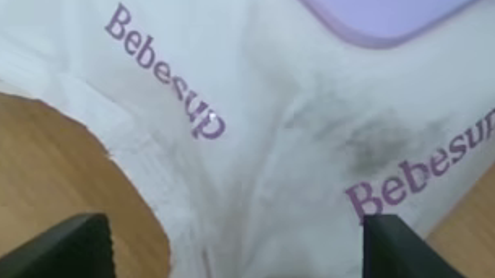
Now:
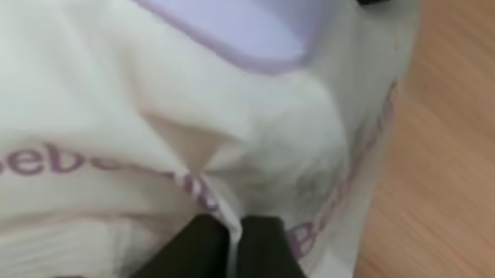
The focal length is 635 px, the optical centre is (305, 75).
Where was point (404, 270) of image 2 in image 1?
out of view
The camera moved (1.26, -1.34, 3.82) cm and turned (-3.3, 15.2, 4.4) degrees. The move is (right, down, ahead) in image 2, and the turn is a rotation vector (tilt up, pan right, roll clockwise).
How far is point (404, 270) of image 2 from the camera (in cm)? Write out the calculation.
Match in image 1: out of view, so can't triangulate
Estimated depth ≈ 20.0 cm
